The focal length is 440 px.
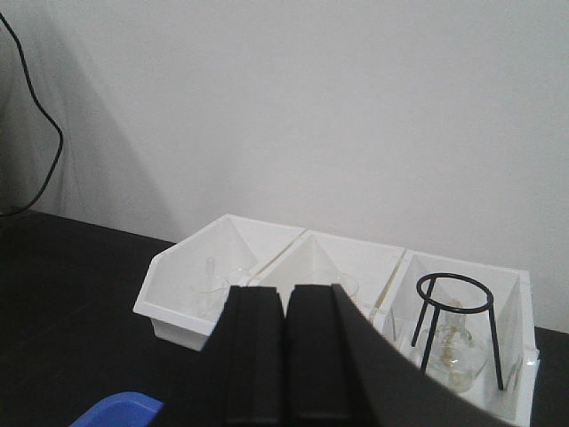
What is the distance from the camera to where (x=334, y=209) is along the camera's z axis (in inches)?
28.90

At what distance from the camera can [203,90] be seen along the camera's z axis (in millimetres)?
783

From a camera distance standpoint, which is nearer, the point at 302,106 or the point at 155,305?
the point at 155,305

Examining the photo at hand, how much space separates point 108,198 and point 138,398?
599 millimetres

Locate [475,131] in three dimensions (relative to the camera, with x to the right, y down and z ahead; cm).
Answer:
(26.0, -9.6, 60.2)

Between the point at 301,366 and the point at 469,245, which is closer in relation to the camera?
the point at 301,366

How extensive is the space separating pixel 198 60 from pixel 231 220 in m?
0.287

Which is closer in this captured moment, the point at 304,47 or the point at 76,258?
the point at 304,47

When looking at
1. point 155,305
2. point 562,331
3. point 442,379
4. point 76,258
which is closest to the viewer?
point 442,379

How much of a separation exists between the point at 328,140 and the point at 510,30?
0.937 ft

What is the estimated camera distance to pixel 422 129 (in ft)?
2.074

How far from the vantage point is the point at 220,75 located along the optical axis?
757mm

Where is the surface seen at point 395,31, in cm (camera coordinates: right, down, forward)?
(15.2, -23.6, 61.0)

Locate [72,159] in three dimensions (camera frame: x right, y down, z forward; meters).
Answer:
(-0.482, -0.094, 0.993)

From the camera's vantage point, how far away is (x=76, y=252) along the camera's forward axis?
88.7 cm

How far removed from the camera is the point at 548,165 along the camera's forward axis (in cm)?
57.5

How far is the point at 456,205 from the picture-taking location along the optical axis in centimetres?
64.3

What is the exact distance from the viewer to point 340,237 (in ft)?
2.234

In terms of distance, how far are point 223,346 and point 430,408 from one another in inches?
1.62

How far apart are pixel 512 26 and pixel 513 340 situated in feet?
1.237

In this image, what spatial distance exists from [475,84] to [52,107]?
85.8cm

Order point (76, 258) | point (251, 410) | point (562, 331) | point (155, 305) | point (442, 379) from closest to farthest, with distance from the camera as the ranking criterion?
1. point (251, 410)
2. point (442, 379)
3. point (155, 305)
4. point (562, 331)
5. point (76, 258)

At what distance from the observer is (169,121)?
2.753 feet
